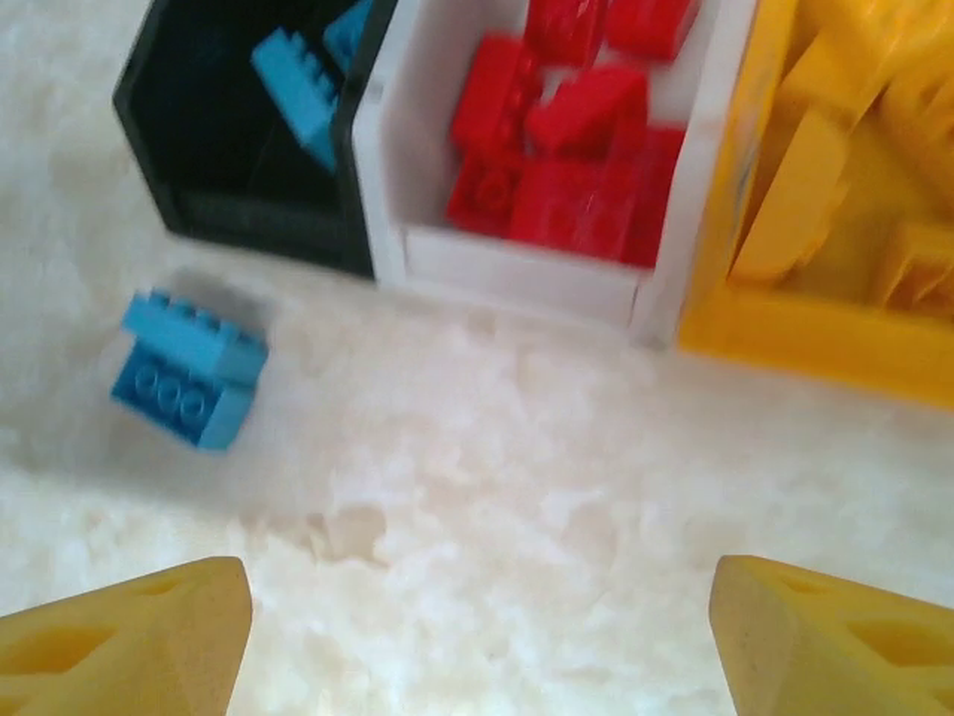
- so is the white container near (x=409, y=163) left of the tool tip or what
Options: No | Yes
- Yes
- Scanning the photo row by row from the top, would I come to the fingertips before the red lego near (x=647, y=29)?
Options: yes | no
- no
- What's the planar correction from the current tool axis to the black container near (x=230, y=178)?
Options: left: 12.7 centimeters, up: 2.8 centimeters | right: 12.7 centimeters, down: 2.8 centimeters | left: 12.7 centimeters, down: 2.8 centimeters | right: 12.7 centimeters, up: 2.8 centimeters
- left: 12.7 centimeters, up: 2.8 centimeters
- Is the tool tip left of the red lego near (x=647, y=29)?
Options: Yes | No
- Yes
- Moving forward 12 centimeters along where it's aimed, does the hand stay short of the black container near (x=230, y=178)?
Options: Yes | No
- Yes
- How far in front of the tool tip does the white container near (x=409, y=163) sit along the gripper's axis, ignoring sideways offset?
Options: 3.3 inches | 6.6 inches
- 6.6 inches
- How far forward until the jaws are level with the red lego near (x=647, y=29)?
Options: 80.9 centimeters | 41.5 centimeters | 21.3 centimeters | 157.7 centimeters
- 21.3 centimeters
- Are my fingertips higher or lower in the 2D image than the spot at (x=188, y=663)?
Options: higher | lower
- higher
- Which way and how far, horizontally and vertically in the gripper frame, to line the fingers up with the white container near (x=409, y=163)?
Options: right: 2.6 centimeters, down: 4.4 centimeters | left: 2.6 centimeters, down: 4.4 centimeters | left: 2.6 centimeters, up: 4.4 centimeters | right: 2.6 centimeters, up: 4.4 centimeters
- left: 2.6 centimeters, up: 4.4 centimeters
